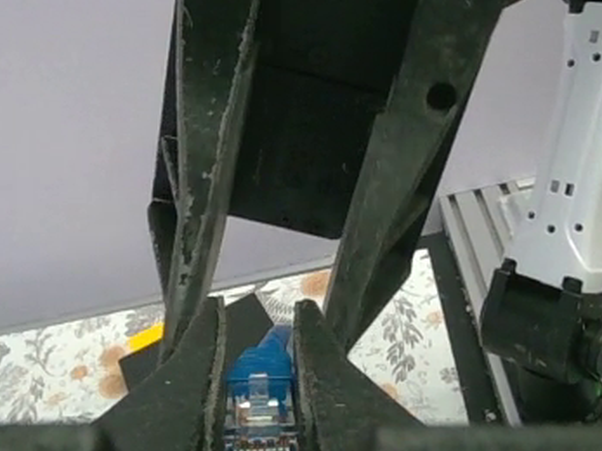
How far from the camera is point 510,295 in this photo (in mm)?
536

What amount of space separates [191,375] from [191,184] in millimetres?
79

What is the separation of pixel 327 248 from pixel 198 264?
0.732m

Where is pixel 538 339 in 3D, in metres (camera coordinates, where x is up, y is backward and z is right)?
(-0.079, -0.523, 0.164)

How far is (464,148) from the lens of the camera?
2.780 ft

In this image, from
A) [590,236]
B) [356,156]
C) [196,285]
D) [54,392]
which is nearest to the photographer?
[196,285]

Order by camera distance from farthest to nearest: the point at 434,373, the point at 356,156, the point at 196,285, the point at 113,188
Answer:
the point at 113,188
the point at 434,373
the point at 356,156
the point at 196,285

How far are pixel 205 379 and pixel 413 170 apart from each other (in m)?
0.092

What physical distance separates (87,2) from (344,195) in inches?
23.36

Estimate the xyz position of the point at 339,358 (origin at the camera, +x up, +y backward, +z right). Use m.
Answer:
(-0.019, -0.109, 0.005)

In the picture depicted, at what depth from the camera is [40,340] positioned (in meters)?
0.864

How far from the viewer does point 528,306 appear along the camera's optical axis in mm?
527

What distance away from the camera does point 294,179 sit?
216 millimetres

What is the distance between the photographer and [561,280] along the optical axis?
20.25 inches

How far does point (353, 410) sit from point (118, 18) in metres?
0.711

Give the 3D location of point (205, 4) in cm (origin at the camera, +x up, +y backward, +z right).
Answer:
(5.2, -17.4, -2.3)

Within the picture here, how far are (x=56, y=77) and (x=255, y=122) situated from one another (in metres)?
0.624

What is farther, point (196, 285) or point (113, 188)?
point (113, 188)

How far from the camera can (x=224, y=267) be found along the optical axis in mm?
905

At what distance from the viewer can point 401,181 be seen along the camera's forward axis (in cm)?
17.6

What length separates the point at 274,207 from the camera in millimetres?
223

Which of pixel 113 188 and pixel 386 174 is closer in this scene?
pixel 386 174

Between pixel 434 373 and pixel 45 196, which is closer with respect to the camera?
pixel 434 373
